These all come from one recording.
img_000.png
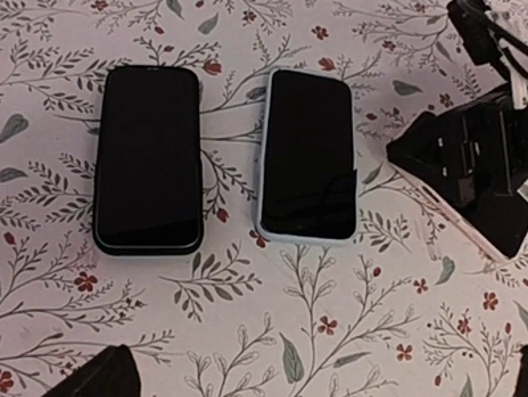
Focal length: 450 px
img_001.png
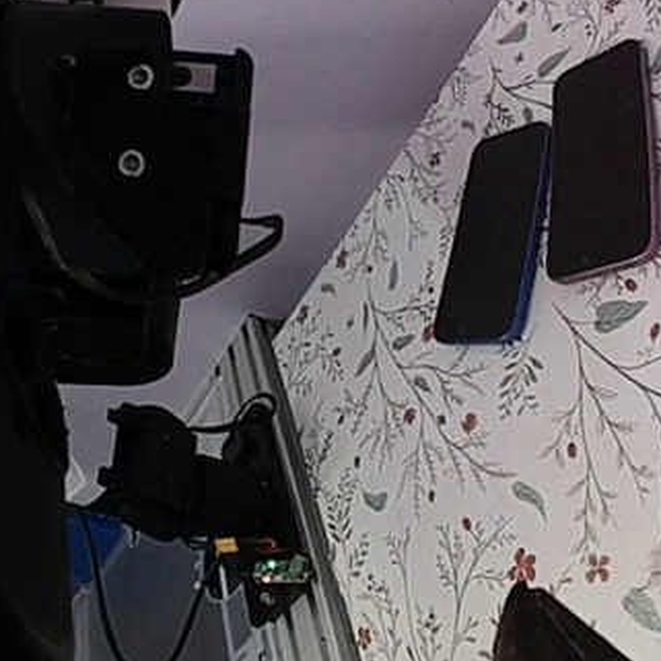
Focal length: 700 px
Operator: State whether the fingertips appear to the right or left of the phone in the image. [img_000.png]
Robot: right
